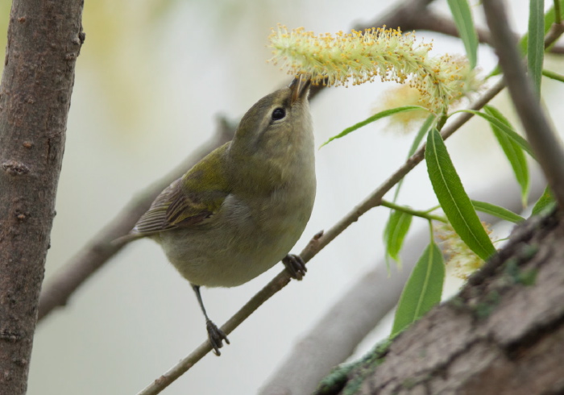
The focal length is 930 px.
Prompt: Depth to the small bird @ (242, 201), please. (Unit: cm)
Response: 37.9 centimetres.

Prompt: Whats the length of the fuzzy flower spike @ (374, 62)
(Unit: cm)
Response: 6.3 centimetres.

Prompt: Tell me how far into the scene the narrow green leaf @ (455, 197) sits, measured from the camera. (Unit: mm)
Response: 276 millimetres.

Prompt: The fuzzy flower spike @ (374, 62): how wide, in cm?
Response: 1.6 centimetres.

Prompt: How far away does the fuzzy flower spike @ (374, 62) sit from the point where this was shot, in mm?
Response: 277 millimetres.

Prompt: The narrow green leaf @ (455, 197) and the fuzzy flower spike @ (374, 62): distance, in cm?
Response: 4.7 centimetres.

